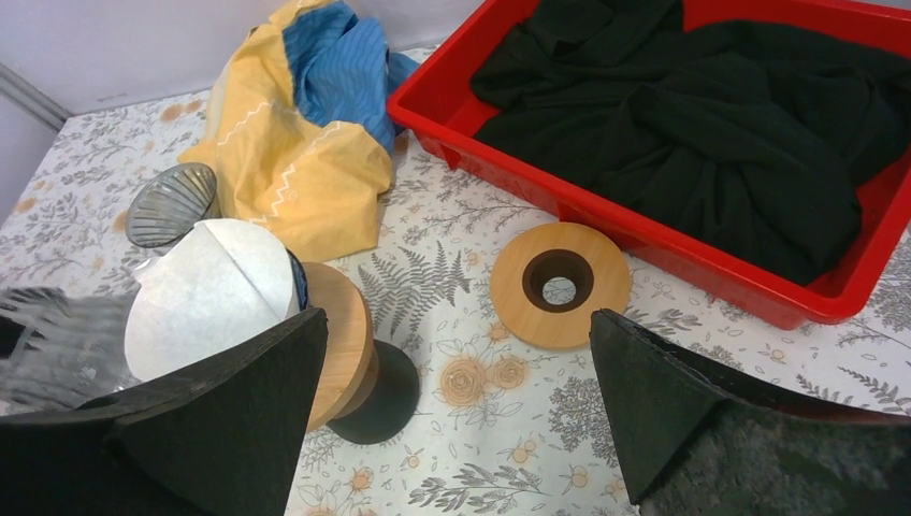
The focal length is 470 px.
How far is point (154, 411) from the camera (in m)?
0.068
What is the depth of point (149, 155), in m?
0.685
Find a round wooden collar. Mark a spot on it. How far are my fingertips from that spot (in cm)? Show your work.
Where the fingertips would meet: at (457, 320), depth ≈ 14.9 cm
Round wooden collar: at (336, 296), depth ≈ 30.8 cm
Forward = object depth - fingertip depth = 30.8 - 14.9 = 15.9 cm
Right of the fingertips ≈ -8.1 cm
Down from the fingertips ≈ 0.3 cm
Total distance = √(forward² + right² + down²) = √(15.9² + (-8.1)² + 0.3²) = 17.8 cm
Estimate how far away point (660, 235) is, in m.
0.340
